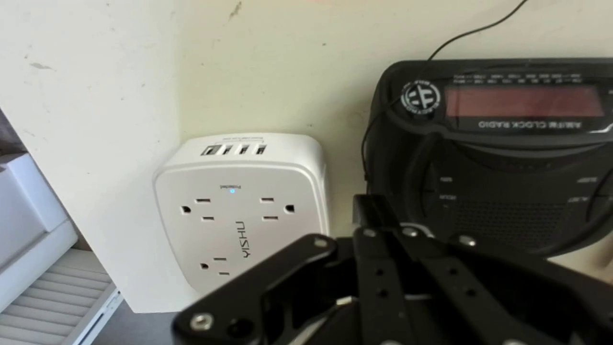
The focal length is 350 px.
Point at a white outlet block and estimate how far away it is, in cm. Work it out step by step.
Position in the image: (244, 201)
Endpoints: (164, 232), (322, 157)
Apparent span = √((322 − 164)² + (232 − 157)²) = 175 px
Actual span ≈ 10.8 cm
Depth = focal length × actual span ÷ apparent span = 350 × 10.8 ÷ 175 = 21.6 cm
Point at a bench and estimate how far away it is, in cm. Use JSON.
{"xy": [268, 72], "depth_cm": 20.1}
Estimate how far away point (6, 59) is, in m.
0.22
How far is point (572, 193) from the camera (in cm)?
16.4
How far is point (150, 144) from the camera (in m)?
0.24
